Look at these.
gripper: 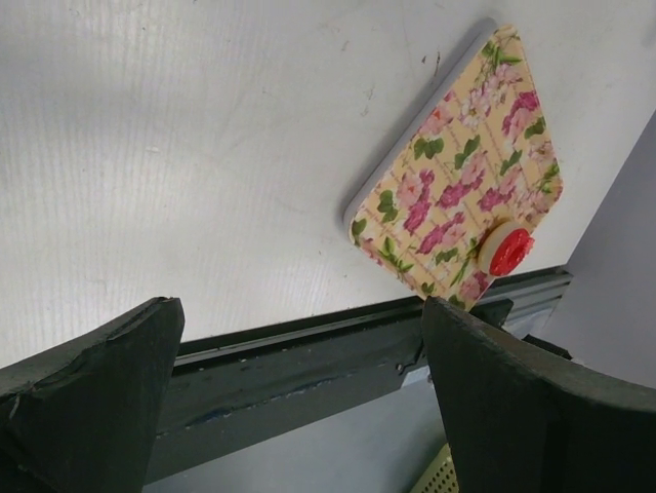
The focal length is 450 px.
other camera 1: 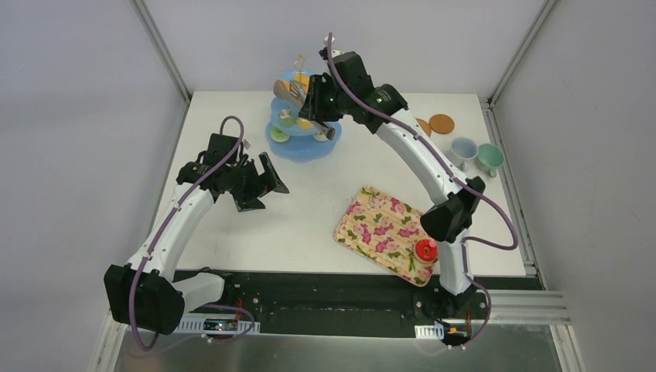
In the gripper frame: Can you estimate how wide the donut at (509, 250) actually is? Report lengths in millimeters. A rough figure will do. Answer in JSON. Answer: {"answer_mm": 68}
